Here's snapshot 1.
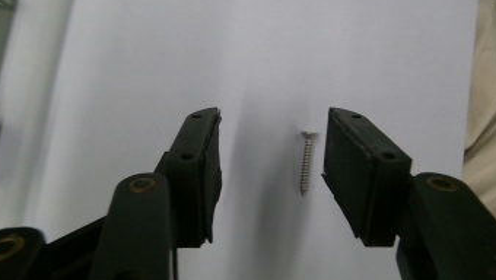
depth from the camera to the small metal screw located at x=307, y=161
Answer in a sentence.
From the viewpoint of this photo, the small metal screw located at x=307, y=161 is 12.5 cm away.
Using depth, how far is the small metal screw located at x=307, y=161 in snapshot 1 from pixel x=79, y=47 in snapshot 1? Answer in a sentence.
The Euclidean distance from the small metal screw located at x=307, y=161 in snapshot 1 to pixel x=79, y=47 in snapshot 1 measures 10.1 cm.
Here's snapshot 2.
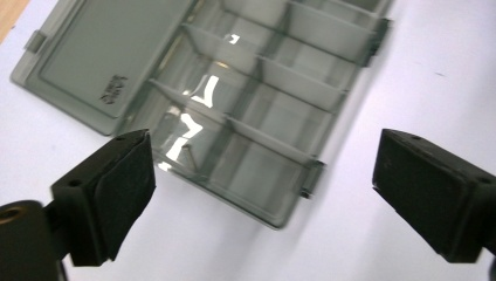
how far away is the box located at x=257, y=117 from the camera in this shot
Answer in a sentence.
The range from the camera to the box located at x=257, y=117 is 21.1 cm.
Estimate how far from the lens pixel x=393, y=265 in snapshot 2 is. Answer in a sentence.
From where the picture was taken, pixel x=393, y=265 in snapshot 2 is about 18.3 cm away.
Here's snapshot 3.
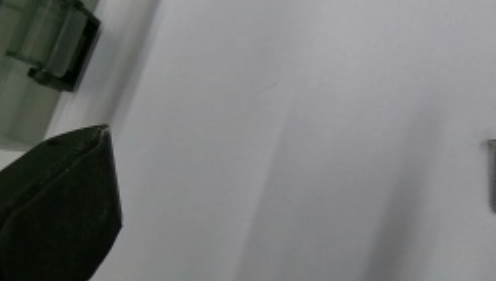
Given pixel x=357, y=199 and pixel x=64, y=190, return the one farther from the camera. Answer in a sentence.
Looking at pixel x=357, y=199 and pixel x=64, y=190, the one further back is pixel x=357, y=199.
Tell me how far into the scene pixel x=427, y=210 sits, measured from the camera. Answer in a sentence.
The estimated depth of pixel x=427, y=210 from the camera is 13.7 cm.
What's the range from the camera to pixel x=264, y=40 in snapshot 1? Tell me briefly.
The depth at pixel x=264, y=40 in snapshot 1 is 12.8 cm.
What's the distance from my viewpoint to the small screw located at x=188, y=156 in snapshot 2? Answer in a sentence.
The small screw located at x=188, y=156 in snapshot 2 is at a depth of 20.8 cm.
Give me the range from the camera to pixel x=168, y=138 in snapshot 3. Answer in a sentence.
The camera sees pixel x=168, y=138 in snapshot 3 at a depth of 15.3 cm.
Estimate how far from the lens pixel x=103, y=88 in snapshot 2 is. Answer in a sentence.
Seen from the camera, pixel x=103, y=88 in snapshot 2 lies at a depth of 20.9 cm.
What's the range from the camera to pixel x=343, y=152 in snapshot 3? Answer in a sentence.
The distance between the lens and pixel x=343, y=152 in snapshot 3 is 14.3 cm.
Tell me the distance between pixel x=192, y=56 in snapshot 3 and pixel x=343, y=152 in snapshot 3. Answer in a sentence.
The straight-line distance between pixel x=192, y=56 in snapshot 3 and pixel x=343, y=152 in snapshot 3 is 6.2 cm.
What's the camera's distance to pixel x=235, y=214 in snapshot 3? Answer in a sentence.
Relative to the camera, pixel x=235, y=214 in snapshot 3 sits at a depth of 14.7 cm.
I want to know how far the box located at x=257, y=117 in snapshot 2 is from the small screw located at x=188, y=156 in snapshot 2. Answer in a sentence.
The direct distance between the box located at x=257, y=117 in snapshot 2 and the small screw located at x=188, y=156 in snapshot 2 works out to 6.5 cm.
